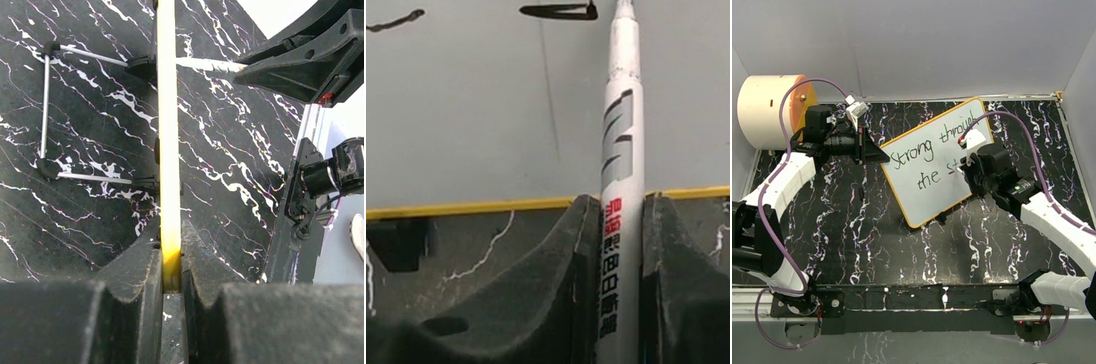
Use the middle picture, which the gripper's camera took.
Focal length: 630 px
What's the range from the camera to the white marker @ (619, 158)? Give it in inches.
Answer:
5.7 in.
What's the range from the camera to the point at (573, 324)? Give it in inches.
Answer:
3.7 in.
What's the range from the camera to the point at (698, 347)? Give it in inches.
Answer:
1.4 in.
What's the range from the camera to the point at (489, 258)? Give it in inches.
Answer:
11.7 in.
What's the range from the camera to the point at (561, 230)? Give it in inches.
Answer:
4.8 in.
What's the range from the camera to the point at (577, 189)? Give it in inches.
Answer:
10.1 in.
